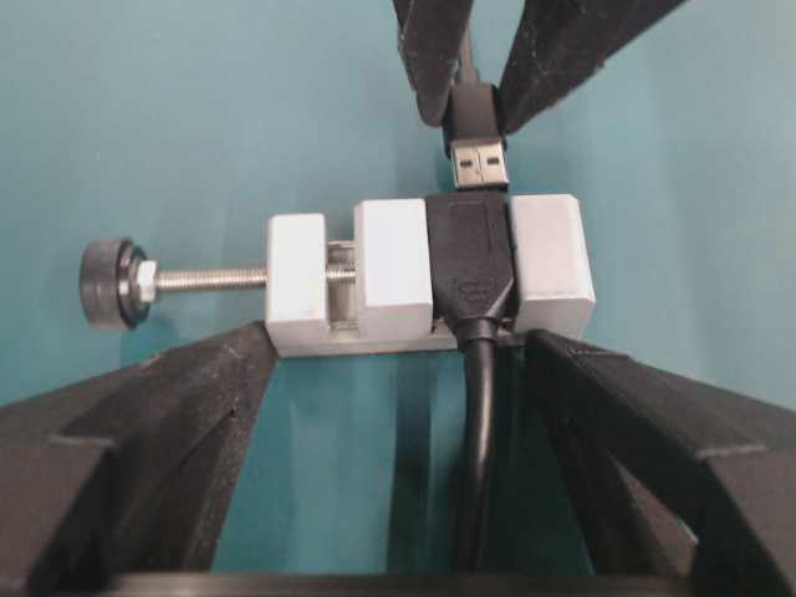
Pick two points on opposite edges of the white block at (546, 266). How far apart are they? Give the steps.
Physical size: about 1.5 cm
Opposite edges: (516, 268), (588, 265)
Size in the image = sqrt((588 - 516)^2 + (268 - 265)^2) = 72 px
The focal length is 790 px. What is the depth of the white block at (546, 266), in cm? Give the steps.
Depth = focal length * physical size / size in the image = 790 * 1.5 / 72 = 16.5 cm
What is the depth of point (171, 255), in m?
0.192
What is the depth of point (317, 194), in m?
0.199
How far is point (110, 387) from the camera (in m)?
0.112
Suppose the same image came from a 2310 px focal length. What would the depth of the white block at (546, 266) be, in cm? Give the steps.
Depth = focal length * physical size / size in the image = 2310 * 1.5 / 72 = 48.1 cm
